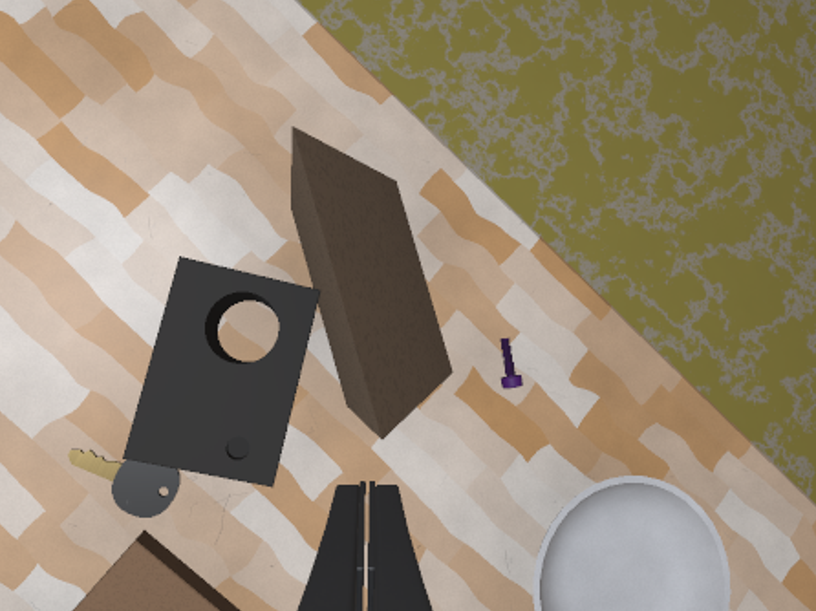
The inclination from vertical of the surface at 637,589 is 90°.
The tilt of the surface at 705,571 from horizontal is 51°.
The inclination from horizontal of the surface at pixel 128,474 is 1°.
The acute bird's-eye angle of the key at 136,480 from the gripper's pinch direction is 24°.
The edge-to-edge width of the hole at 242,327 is 2.7 centimetres.
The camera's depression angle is 78°.
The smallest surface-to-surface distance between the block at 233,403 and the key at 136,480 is 0.4 centimetres.
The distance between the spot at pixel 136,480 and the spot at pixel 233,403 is 6.6 centimetres.
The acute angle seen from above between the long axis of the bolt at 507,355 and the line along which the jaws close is 80°.
